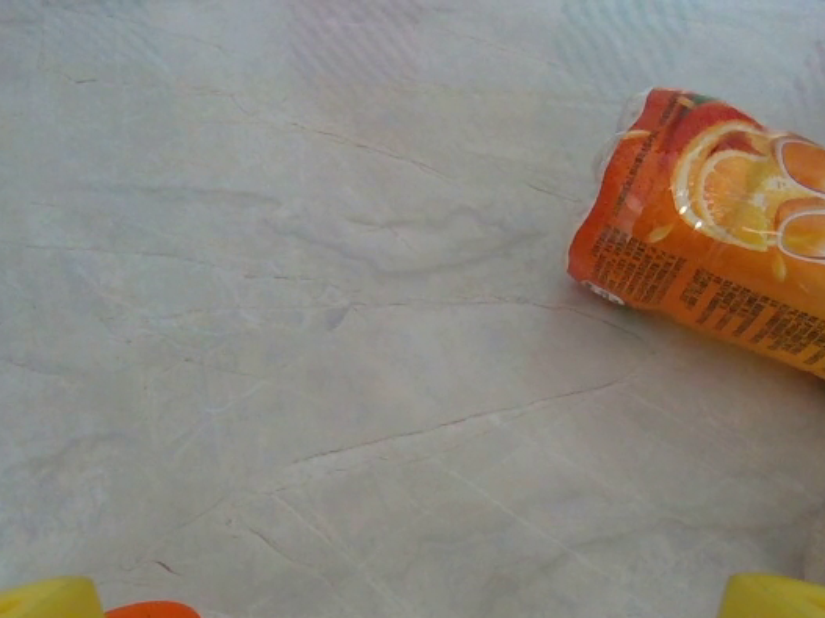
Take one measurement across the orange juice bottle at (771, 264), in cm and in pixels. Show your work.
Real size: about 5.5 cm
Edges: (738, 343), (821, 147)
Size in the image = sqrt((821 - 738)^2 + (343 - 147)^2) = 213 px
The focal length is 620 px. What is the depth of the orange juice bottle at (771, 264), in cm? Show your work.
Distance = focal length * real size / size in the image = 620 * 5.5 / 213 = 16.0 cm
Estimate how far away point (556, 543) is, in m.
0.156
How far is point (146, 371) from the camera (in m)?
0.179
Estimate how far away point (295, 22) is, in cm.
31.2
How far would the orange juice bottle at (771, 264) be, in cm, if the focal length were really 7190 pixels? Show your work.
Distance = focal length * real size / size in the image = 7190 * 5.5 / 213 = 185.7 cm
